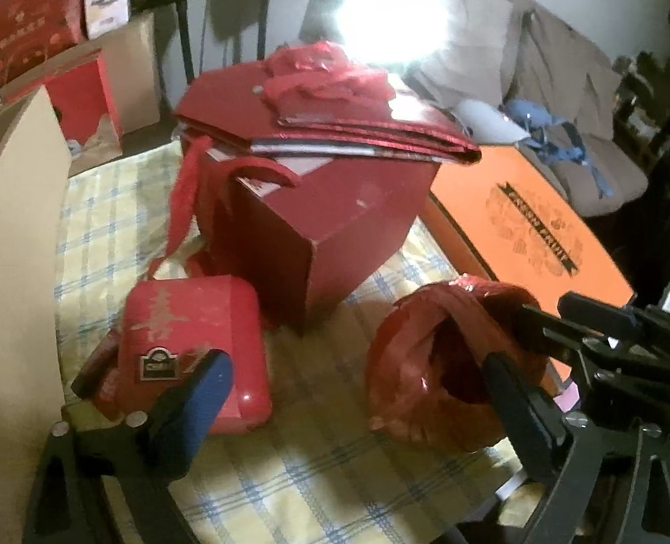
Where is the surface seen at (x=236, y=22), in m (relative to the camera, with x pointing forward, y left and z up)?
(0.733, 0.338, 0.799)

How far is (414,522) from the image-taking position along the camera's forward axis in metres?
0.142

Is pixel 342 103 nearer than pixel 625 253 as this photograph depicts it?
Yes

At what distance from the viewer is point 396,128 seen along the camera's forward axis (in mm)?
151

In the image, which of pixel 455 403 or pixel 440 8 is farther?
pixel 440 8

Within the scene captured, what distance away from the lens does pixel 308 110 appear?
0.469 ft

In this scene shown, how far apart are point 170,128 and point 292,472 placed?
2.351 ft

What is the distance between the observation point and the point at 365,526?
139 millimetres

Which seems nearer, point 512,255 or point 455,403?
point 455,403

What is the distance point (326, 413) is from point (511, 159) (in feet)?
1.282

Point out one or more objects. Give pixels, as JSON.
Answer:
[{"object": "red plastic bag", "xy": [440, 370]}]

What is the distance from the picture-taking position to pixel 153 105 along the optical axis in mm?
555

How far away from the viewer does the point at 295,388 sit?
18.5 centimetres

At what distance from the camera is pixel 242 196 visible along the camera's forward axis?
0.139 meters

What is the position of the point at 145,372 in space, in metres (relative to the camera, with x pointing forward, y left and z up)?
(0.118, 0.087, -0.046)

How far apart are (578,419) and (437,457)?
0.134m

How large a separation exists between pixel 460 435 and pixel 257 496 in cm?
12.1

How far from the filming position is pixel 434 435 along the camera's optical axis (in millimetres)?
113
